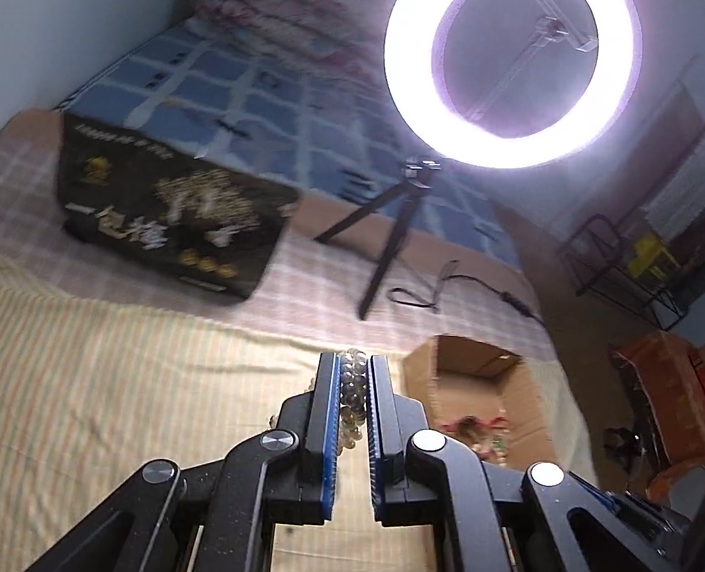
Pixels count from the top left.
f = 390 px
From the lens, the point at x=675, y=362 is about 49 in away.
Out of the point at x=564, y=78 and the point at x=630, y=188, closest to the camera is the point at x=564, y=78.
Seen from the camera, the point at x=462, y=199 lies at a depth of 36 in.
When the point at x=500, y=496 and the point at x=211, y=312 are compared by camera distance, the farther is the point at x=211, y=312.
Seen from the camera, the point at x=159, y=530 lies at a depth of 2 in.
The straight-line distance between the point at x=211, y=312 and the point at x=462, y=199 is 29 in.
